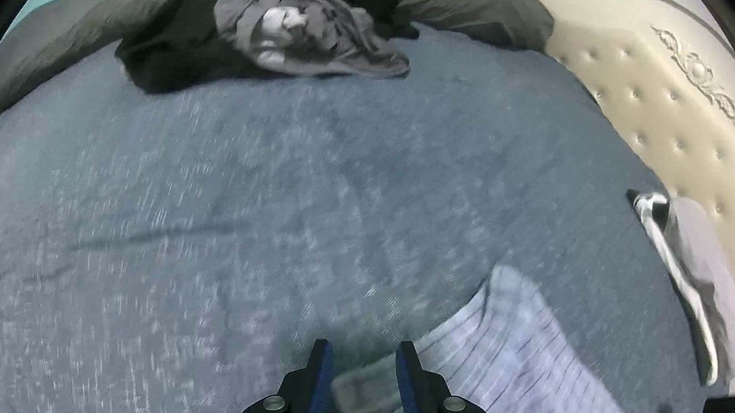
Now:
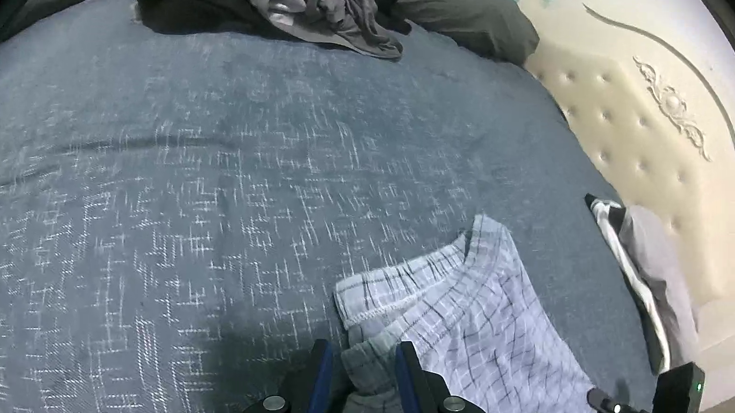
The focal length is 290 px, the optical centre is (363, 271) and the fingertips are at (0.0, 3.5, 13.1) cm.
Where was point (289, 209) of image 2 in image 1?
[289, 296]
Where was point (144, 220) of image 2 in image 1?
[154, 323]
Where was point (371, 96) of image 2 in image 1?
[376, 129]
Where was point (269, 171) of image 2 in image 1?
[266, 254]
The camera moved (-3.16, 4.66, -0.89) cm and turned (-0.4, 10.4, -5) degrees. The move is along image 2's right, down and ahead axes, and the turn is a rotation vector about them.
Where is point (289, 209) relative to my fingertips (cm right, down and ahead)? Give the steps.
Match in image 1: (289, 296)
Lens distortion: small
With the camera's turn undone = (289, 296) rotated by (0.4, -10.4, 5) degrees = (228, 286)
Shift in y = 286 - 209 = 77 px
Pixels from centre = 286 - 271 = 15 px
Depth = (focal length * move down - pixels from centre * move ahead) / shift = (290 * 4.66 - 15 * (-0.89)) / 77 = (1351.4 - (-13.35)) / 77 = 1364.75 / 77 = 17.7 cm
Right of the camera: about -4.7 cm
Down from the camera: about -4.0 cm
From the fingertips = (right, down, depth) - fingertips = (-4.7, -4.0, 17.7) - (0.0, 3.5, 13.1) = (-4.7, -7.5, 4.6) cm
Between the fingers? no
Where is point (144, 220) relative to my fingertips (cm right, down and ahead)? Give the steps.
Match in image 1: (154, 323)
Lens distortion: too large to triangulate
Estimated depth: about 12.4 cm
Right of the camera: about -12.1 cm
Down from the camera: about -2.8 cm
From the fingertips = (right, down, depth) - fingertips = (-12.1, -2.8, 12.4) - (0.0, 3.5, 13.1) = (-12.1, -6.3, -0.7) cm
Between the fingers? no
